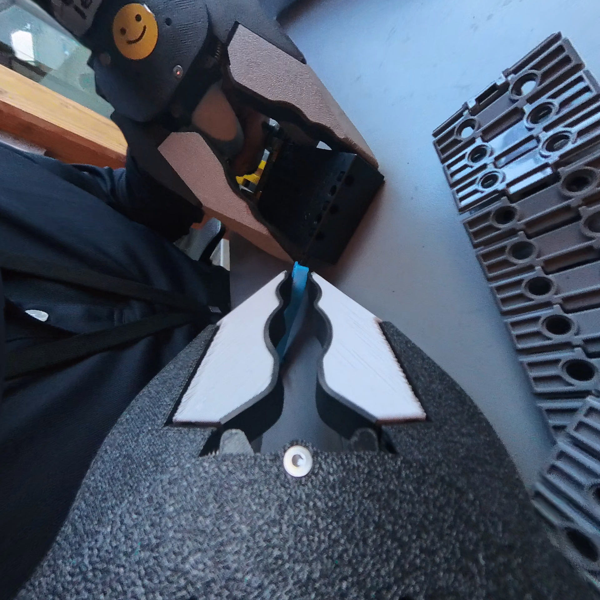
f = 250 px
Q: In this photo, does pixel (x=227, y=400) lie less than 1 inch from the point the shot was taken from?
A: no
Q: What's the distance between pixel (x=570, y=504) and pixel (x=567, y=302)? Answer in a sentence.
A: The segment joining pixel (x=570, y=504) and pixel (x=567, y=302) has a length of 1.9 inches.
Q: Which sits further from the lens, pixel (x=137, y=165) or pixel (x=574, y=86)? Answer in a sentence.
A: Ranking pixel (x=574, y=86) and pixel (x=137, y=165) by depth, the farther comes out as pixel (x=137, y=165).
